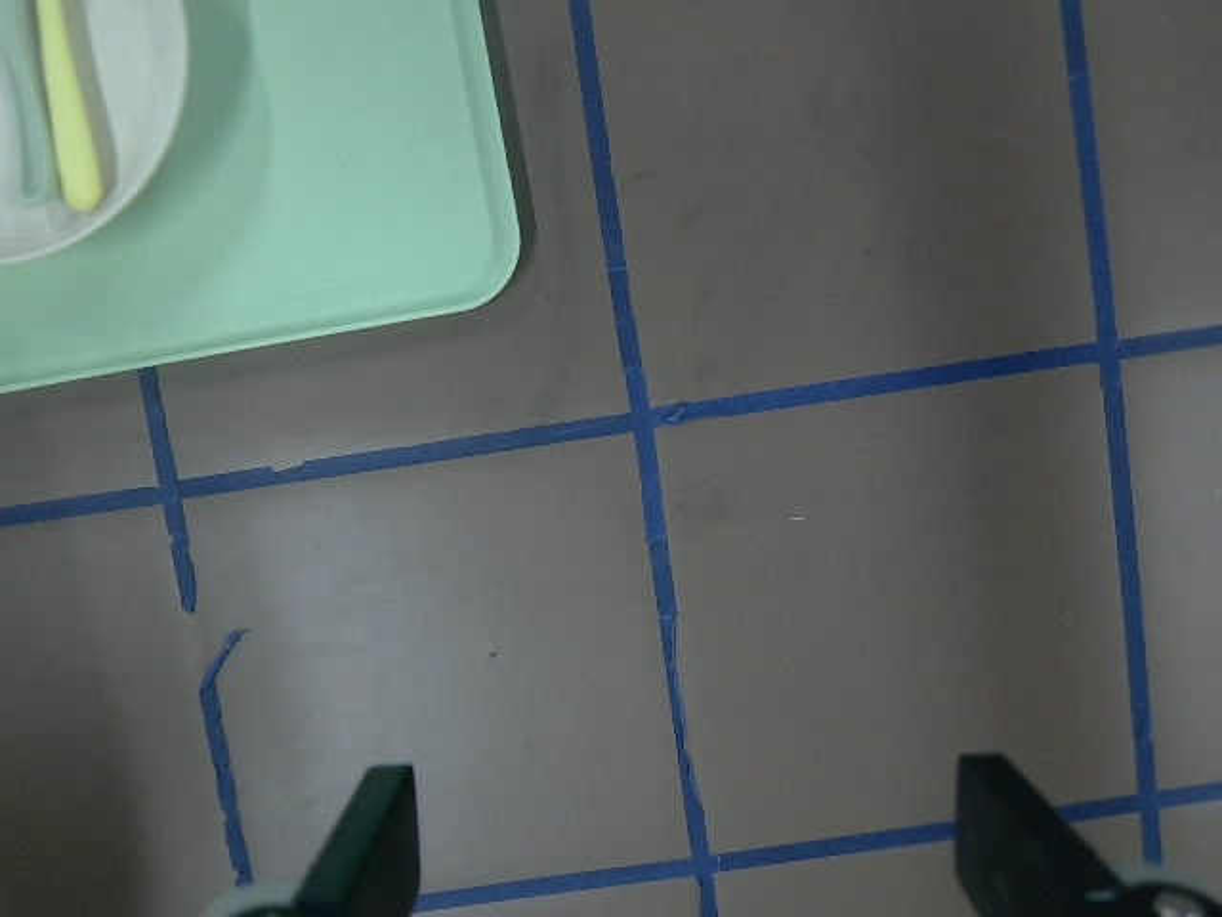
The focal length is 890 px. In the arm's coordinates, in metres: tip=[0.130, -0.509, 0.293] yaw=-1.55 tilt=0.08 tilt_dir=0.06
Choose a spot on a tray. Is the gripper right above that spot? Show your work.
Tray: pixel (329, 195)
Going straight down, the gripper lands at: (645, 558)
Gap right in the picture ~ -0.154 m
Gap up in the picture ~ 0.185 m
Picture right, in the arm's axes = (cos(yaw), sin(yaw)) = (cos(-1.55), sin(-1.55)) = (0.021, -1.000)
Picture up, in the arm's axes = (-sin(yaw), cos(yaw)) = (1.000, 0.021)
Move = gap right * picture right + gap up * picture up = -0.154 * (0.021, -1.000) + 0.185 * (1.000, 0.021) = (0.182, 0.158) m
New position = tip + move = (0.130, -0.509) + (0.182, 0.158) = (0.312, -0.351) m
Length of the move = sqrt(0.182**2 + 0.158**2) = 0.241 m
Lined up (within 0.02 m)? 0.241 >= 0.02, so no
